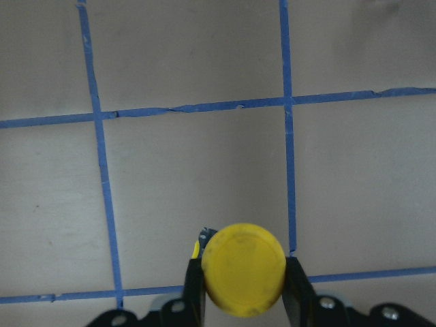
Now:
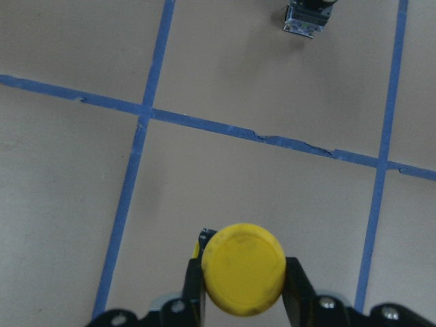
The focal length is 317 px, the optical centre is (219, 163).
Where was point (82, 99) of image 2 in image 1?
[242, 106]
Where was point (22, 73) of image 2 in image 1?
[195, 100]
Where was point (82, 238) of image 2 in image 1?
[269, 199]
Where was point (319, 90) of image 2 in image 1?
[418, 41]
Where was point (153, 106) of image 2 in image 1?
[292, 95]
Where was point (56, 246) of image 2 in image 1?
[254, 208]
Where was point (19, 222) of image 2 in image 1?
[226, 200]
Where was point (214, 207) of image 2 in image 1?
[354, 155]
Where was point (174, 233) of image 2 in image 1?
[330, 180]
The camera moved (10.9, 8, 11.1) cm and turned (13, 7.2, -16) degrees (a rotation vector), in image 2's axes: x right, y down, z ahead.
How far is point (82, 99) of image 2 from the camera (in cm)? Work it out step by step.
Match in image 1: (242, 106)
Lens distortion: small
Without the rotation = (242, 106) rotated by (-13, -7.2, 16) degrees = (207, 181)
Parallax in x = 207 - 82 = 125 px
Pixels from centre = 207 - 219 = -12 px
Depth = (focal length × move right - pixels from centre × move ahead) / parallax = (317 × 10.9 - (-12) × 11.1) / 125 = (3455.3 - (-133.2)) / 125 = 3588.5 / 125 = 28.7 cm
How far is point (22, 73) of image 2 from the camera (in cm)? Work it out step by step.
Match in image 1: (195, 100)
Lens distortion: small
Without the rotation = (195, 100) rotated by (-13, -7.2, 16) degrees = (164, 162)
Parallax in x = 164 - 22 = 142 px
Pixels from centre = 164 - 219 = -55 px
Depth = (focal length × move right - pixels from centre × move ahead) / parallax = (317 × 10.9 - (-55) × 11.1) / 142 = (3455.3 - (-610.5)) / 142 = 4065.8 / 142 = 28.6 cm
